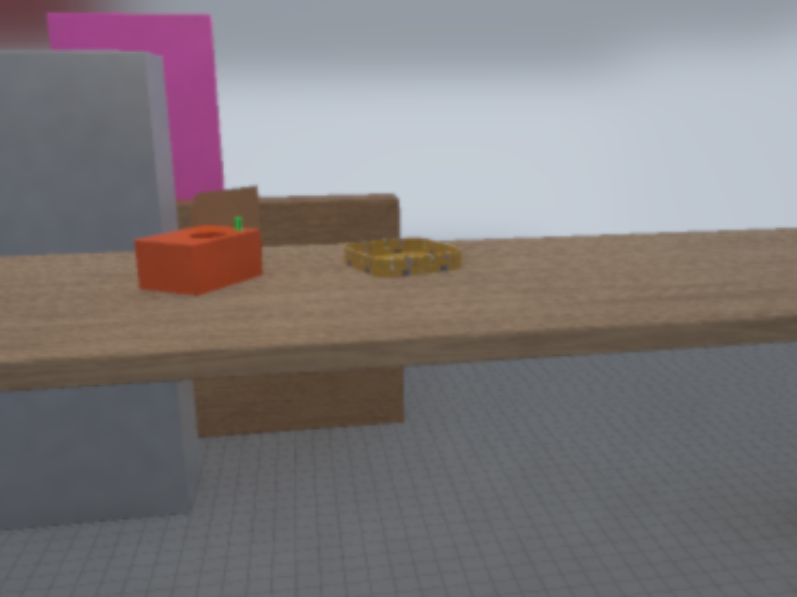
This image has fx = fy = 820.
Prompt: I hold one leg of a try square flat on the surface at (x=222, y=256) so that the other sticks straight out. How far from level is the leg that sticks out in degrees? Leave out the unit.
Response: 0

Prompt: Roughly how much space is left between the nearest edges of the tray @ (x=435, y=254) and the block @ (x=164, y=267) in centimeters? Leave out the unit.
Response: 12.0

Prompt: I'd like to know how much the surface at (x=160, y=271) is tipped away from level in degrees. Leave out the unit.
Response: 90

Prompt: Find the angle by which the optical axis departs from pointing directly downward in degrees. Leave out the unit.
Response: 76

